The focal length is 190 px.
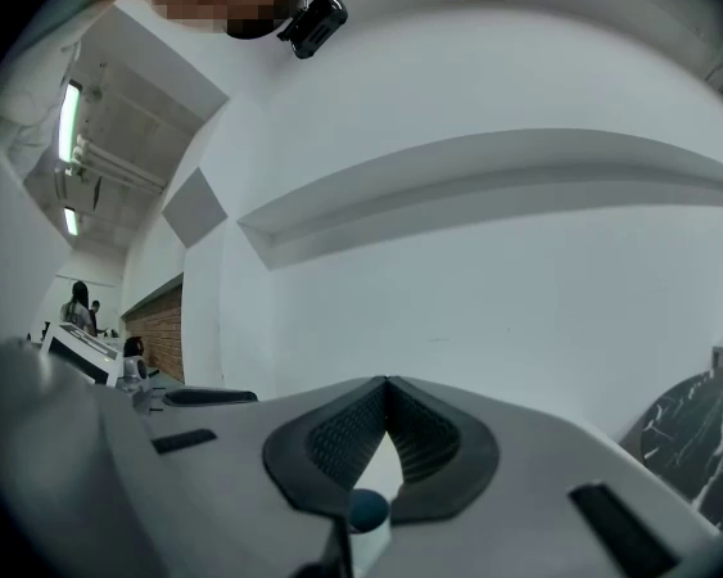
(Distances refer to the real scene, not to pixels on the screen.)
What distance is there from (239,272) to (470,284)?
0.716 meters

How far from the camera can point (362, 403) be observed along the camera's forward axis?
0.086m

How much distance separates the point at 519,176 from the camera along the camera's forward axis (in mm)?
401

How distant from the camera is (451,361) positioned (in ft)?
1.429

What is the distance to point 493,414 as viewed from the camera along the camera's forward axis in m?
0.059

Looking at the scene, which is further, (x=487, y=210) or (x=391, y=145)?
(x=487, y=210)

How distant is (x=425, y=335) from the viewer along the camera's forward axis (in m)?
0.471

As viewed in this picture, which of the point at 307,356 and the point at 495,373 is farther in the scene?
the point at 307,356

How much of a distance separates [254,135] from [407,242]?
2.776 ft

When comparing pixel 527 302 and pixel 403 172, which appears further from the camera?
pixel 403 172

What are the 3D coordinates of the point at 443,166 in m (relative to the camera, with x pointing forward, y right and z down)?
(0.431, 0.210, -0.326)

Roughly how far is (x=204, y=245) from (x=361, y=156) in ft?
2.176

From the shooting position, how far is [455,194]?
477 mm

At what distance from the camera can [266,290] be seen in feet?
2.339

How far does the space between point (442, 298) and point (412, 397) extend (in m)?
0.424

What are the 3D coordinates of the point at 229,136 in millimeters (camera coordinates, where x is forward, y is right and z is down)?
(579, -539, -591)

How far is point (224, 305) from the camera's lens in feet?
1.816

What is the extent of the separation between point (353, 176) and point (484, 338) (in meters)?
0.534

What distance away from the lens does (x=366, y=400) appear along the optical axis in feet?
0.293

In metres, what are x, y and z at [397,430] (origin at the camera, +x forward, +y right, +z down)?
(0.094, 0.018, 0.080)

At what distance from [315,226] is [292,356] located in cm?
45.5
